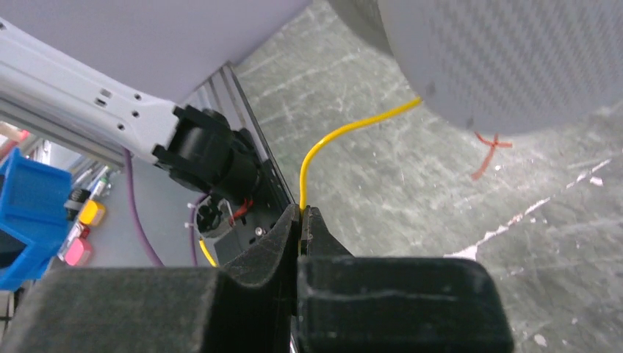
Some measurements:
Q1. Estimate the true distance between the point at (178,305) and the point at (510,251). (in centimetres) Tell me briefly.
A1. The Euclidean distance from the point at (178,305) to the point at (510,251) measures 31.4 centimetres.

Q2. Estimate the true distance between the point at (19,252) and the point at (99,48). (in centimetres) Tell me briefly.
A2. The Euclidean distance from the point at (19,252) to the point at (99,48) measures 41.7 centimetres.

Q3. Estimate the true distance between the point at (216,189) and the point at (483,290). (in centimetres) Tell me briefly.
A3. The Euclidean distance from the point at (216,189) to the point at (483,290) measures 39.2 centimetres.

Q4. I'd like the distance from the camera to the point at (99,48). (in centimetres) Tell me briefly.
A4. The z-distance from the camera to the point at (99,48) is 52.6 centimetres.

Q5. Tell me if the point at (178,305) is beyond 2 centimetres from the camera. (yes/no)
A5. Yes.

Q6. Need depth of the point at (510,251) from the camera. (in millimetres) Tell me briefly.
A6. The distance between the lens and the point at (510,251) is 281 millimetres.

